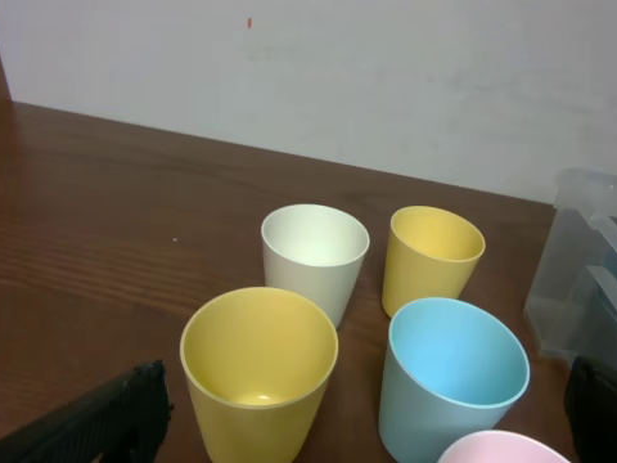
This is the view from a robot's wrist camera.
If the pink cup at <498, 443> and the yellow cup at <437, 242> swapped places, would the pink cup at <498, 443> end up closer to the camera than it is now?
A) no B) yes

A)

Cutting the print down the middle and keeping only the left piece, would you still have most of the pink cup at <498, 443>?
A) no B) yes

A)

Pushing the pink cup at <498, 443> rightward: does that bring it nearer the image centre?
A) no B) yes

A)

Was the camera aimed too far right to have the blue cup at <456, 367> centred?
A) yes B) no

B)

